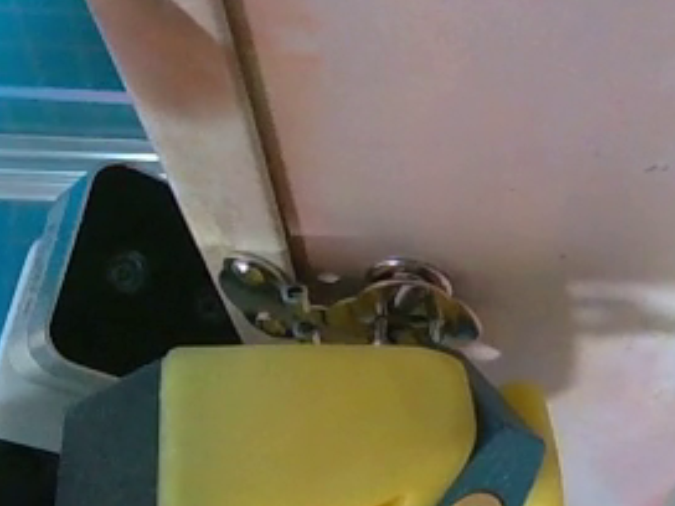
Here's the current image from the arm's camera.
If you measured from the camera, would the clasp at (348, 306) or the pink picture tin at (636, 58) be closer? pink picture tin
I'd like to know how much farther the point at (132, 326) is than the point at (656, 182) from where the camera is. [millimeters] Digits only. 88
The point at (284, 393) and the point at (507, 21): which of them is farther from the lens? point at (284, 393)
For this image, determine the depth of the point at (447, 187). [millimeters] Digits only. 111
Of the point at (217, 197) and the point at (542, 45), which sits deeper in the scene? point at (217, 197)
